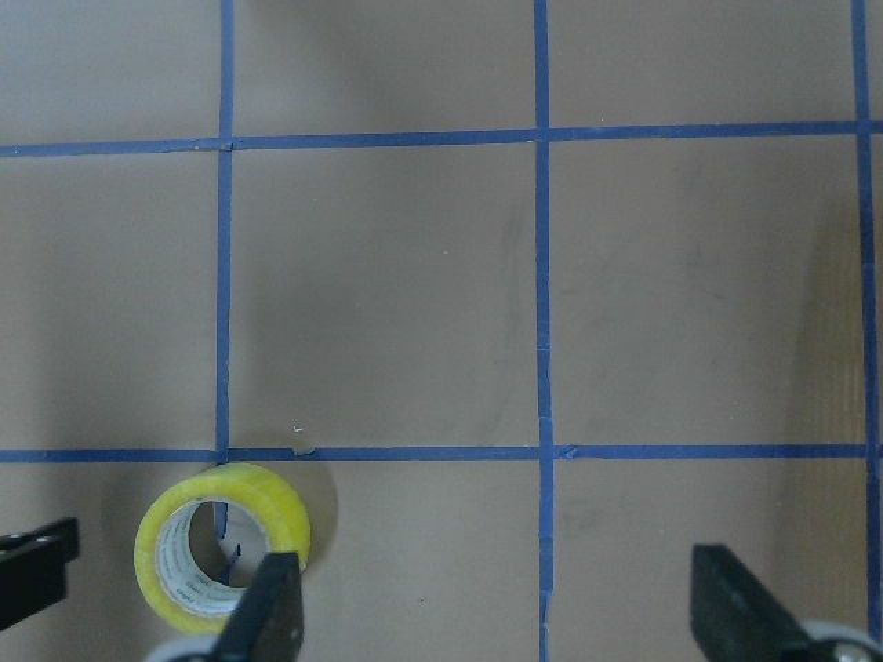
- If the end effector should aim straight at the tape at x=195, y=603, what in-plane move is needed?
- 18.6 cm left, then 15.8 cm down
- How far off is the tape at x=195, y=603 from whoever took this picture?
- 44.1 cm
